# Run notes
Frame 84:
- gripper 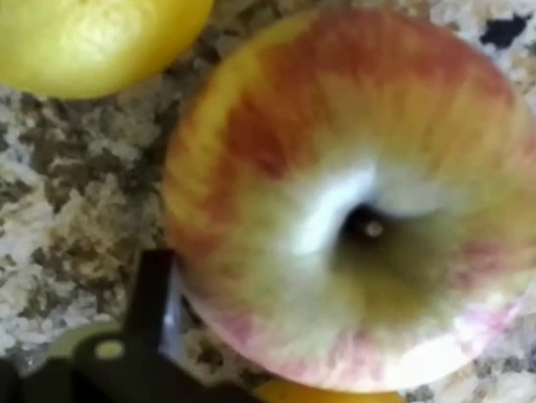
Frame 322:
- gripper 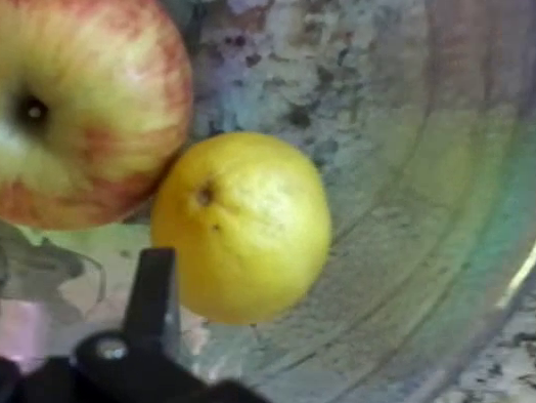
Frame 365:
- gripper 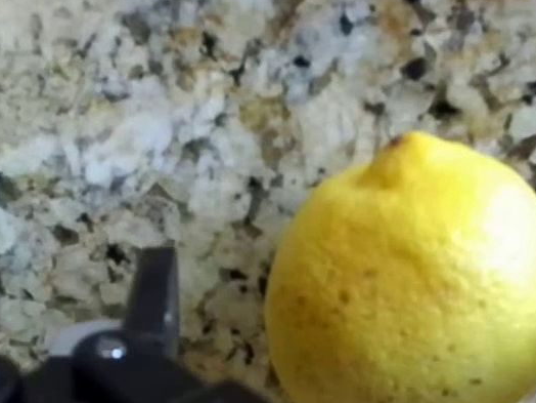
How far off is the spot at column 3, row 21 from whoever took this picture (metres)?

0.196

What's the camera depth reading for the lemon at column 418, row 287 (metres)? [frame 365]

0.140

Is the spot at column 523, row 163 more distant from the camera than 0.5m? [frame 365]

nope

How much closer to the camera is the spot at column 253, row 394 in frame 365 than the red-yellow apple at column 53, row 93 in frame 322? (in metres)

0.102

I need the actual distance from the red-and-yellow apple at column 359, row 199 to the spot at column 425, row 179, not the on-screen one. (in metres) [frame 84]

0.013

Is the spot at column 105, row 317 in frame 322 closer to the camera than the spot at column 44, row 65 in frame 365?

nope

